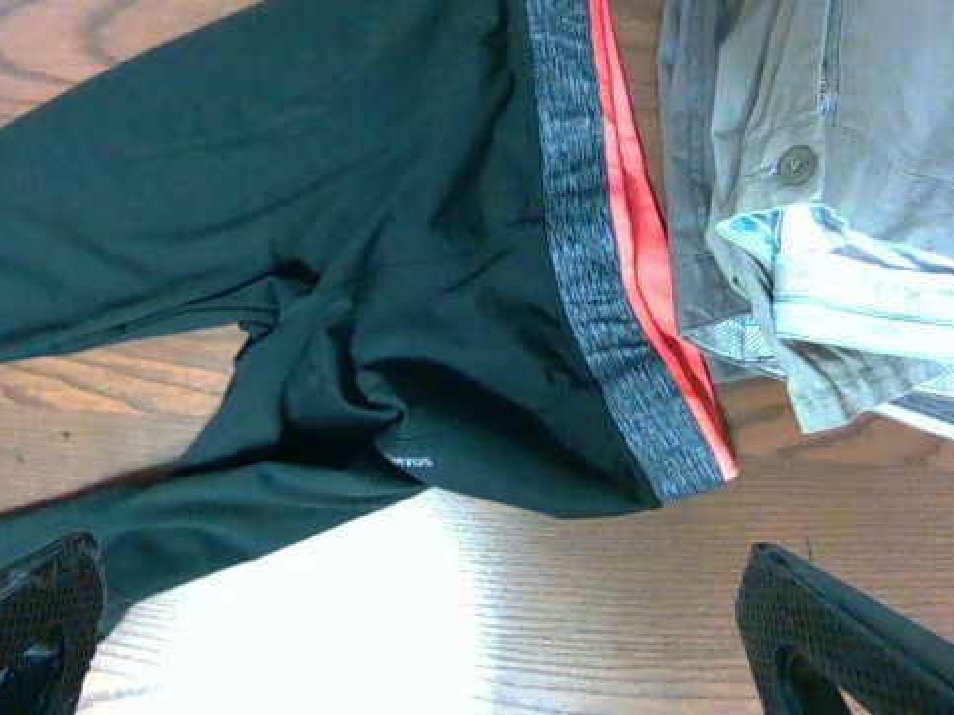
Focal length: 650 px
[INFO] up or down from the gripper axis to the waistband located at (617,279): down
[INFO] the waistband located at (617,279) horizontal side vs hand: right
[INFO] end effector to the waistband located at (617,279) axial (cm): 28
